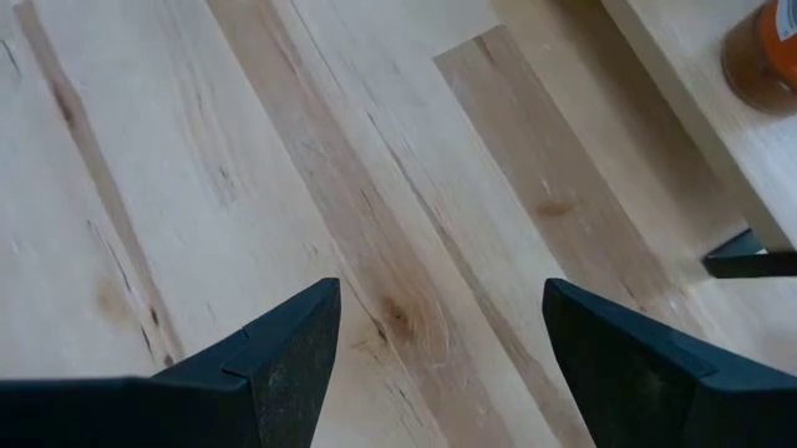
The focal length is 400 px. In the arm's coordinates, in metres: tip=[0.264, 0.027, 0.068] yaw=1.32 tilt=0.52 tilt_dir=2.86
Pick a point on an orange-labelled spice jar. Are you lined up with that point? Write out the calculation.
Orange-labelled spice jar: at (760, 49)
Spot straight below the gripper: (426, 293)
Offset right in the image ≈ 0.120 m
Offset up in the image ≈ 0.089 m
Image right, in the arm's axes = (cos(yaw), sin(yaw)) = (cos(1.32), sin(1.32)) = (0.248, 0.969)
Image up, in the arm's axes = (-sin(yaw), cos(yaw)) = (-0.969, 0.248)
Move = offset right × image right + offset up × image up = 0.120 × (0.248, 0.969) + 0.089 × (-0.969, 0.248) = (-0.056, 0.138) m
New position = tip + move = (0.264, 0.027) + (-0.056, 0.138) = (0.208, 0.165) m
Distance to move = √((-0.056)² + 0.138²) = 0.149 m
Lined up (within 0.02 m)? 0.149 ≥ 0.02, so no
